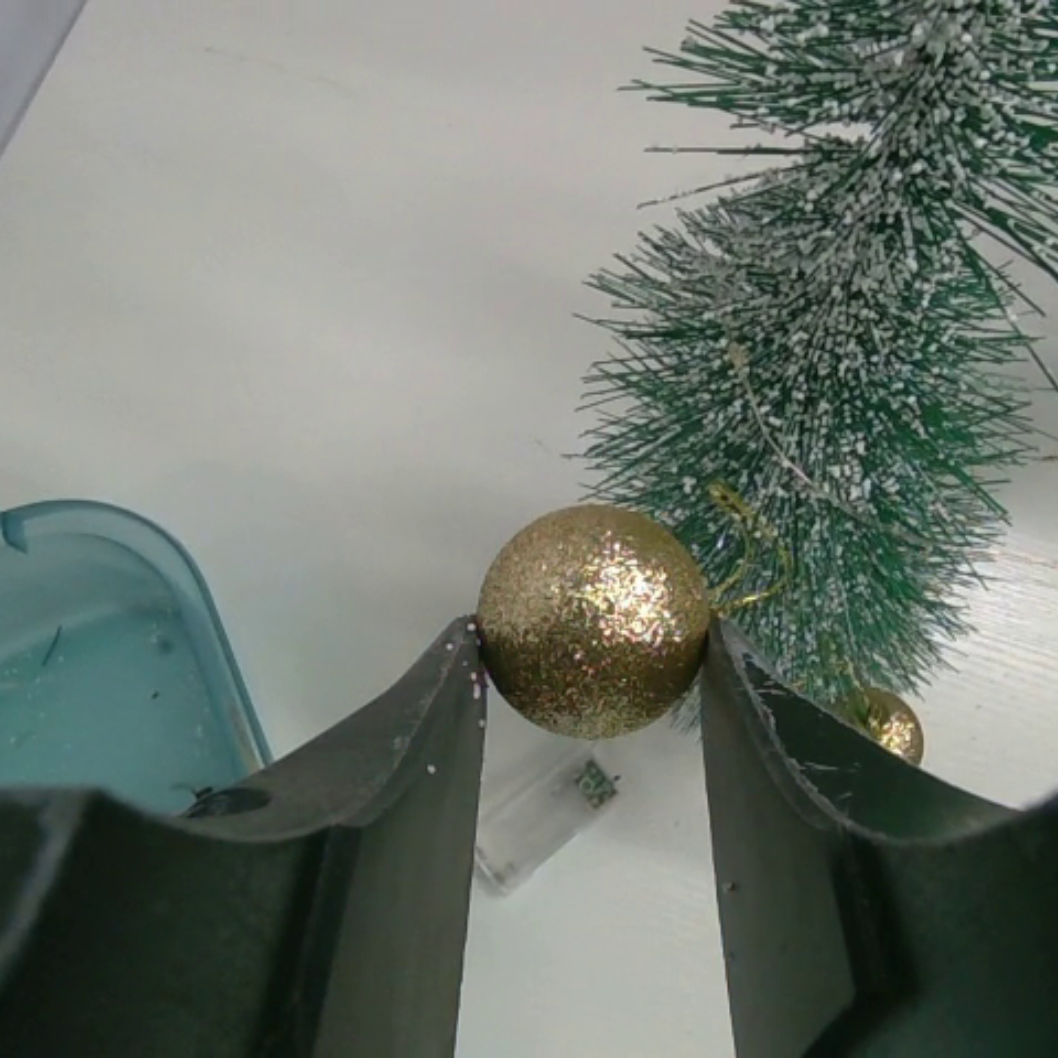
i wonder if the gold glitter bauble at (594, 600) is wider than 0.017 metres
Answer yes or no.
Yes.
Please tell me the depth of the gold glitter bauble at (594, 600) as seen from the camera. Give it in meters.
0.128
